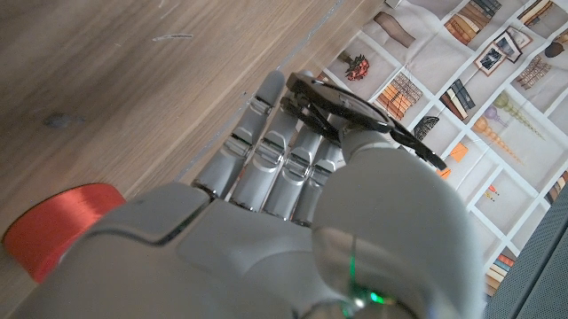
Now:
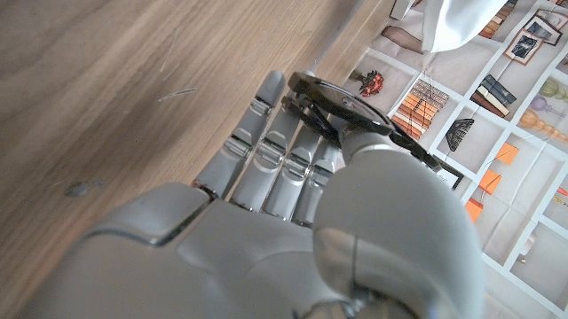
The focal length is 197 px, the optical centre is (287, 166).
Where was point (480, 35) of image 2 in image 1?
[459, 39]
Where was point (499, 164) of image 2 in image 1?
[451, 160]
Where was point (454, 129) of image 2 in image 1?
[422, 125]
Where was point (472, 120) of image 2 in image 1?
[437, 119]
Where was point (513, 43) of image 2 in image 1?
[483, 54]
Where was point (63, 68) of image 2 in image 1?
out of view
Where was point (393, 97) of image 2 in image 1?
[375, 85]
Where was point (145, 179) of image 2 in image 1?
[130, 123]
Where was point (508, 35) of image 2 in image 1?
[481, 45]
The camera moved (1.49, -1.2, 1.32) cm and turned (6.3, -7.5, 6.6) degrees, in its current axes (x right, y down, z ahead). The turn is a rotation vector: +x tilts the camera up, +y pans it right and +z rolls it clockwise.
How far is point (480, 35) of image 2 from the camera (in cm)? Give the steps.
Same point in image 1: (459, 39)
Lens distortion: small, but non-square pixels can throw off triangulation
Estimated depth ~ 64.5 cm
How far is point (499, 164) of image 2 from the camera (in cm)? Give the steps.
Same point in image 1: (451, 160)
Lens distortion: small
Without the rotation = (451, 160) rotated by (-6.3, 7.5, -6.6) degrees = (499, 159)
Parallax in y = 159 - 164 = -5 px, too small to triangulate
Estimated depth ~ 56.5 cm
